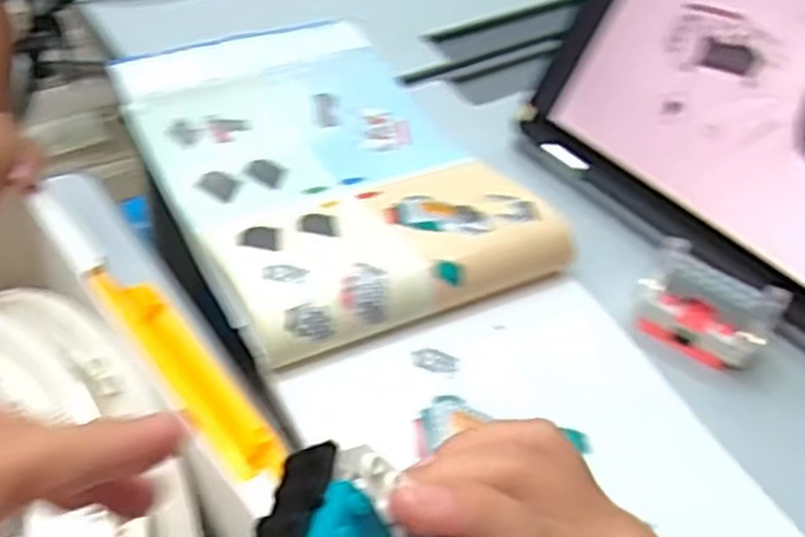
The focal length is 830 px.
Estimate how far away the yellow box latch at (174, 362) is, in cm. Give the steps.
Opposite edges: (102, 268), (264, 474)
Physical size ~ 11.1 cm
Apparent size = sqrt((264 - 102)**2 + (474 - 268)**2) = 262 px
Distance from the camera = focal length * physical size / apparent size = 830 * 11.1 / 262 = 35.2 cm
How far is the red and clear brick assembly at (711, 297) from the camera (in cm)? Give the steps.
Opposite edges: (639, 280), (768, 343)
Physical size ~ 7.9 cm
Apparent size = sqrt((768 - 639)**2 + (343 - 280)**2) = 144 px
Distance from the camera = focal length * physical size / apparent size = 830 * 7.9 / 144 = 45.5 cm
